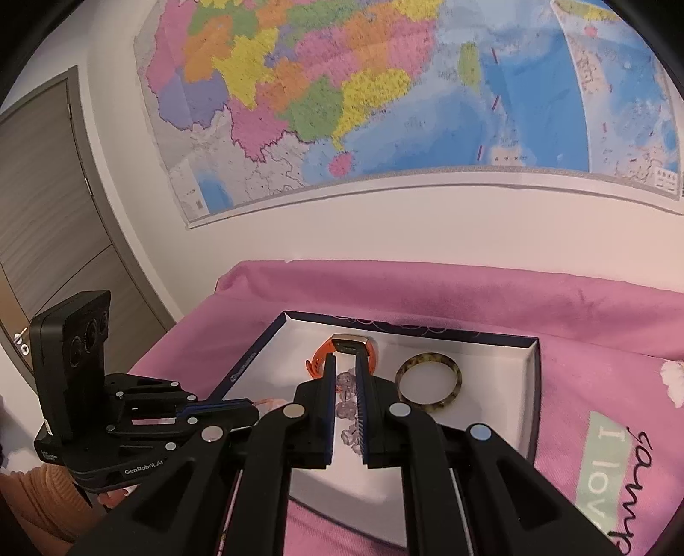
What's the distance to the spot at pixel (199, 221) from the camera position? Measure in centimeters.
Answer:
55.4 cm, roughly.
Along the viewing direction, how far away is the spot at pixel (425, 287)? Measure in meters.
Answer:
Roughly 0.306 m from the viewpoint.
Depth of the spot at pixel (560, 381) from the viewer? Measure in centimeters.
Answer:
16.4 cm from the camera.
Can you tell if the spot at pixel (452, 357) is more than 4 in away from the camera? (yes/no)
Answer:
yes
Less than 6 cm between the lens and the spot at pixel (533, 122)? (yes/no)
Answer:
no
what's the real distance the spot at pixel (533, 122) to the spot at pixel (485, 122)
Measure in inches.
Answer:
My estimate is 1.9 in.
